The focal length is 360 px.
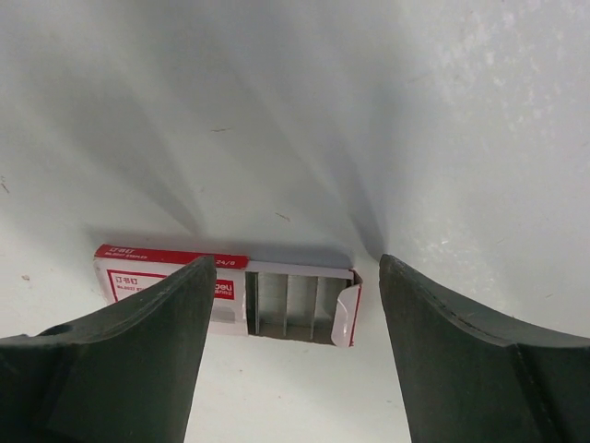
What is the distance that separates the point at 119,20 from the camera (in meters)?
0.107

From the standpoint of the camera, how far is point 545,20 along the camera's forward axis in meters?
0.096

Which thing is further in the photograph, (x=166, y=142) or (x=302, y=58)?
(x=166, y=142)

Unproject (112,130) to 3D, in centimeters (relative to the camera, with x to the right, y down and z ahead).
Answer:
(-6.7, -3.4, 12.8)

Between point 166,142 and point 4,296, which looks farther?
point 4,296

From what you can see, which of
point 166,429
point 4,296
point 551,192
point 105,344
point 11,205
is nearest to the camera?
point 105,344

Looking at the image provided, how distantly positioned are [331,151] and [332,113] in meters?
0.014

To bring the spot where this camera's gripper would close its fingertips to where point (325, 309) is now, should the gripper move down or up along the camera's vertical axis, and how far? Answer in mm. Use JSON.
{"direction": "down", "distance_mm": 22}

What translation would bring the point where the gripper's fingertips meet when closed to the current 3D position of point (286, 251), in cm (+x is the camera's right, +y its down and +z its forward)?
(-0.4, -0.5, 0.3)

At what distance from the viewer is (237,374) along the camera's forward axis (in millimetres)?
210

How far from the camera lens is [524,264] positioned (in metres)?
0.143

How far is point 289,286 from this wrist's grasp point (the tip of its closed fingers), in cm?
1.4

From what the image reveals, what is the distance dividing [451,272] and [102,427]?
0.131 meters

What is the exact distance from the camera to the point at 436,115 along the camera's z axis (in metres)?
0.114

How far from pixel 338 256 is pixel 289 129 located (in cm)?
5.8

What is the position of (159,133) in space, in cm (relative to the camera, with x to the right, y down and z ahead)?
(-4.9, -3.2, 12.7)

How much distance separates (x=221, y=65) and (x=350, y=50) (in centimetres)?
4.0

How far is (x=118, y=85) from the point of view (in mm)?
119

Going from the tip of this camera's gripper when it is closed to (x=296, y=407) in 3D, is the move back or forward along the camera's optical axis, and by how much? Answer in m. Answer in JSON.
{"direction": "forward", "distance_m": 0.076}

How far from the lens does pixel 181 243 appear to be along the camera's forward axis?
0.512 ft

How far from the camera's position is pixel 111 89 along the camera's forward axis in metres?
0.120

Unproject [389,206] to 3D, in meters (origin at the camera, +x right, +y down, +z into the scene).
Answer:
(0.034, -0.007, 0.135)

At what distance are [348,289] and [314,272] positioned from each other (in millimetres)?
16

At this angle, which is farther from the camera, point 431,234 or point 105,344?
point 431,234

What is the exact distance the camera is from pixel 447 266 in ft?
0.486

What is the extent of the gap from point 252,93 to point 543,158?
98mm

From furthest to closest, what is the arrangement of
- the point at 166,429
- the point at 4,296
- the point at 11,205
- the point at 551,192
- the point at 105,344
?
the point at 4,296
the point at 11,205
the point at 551,192
the point at 166,429
the point at 105,344
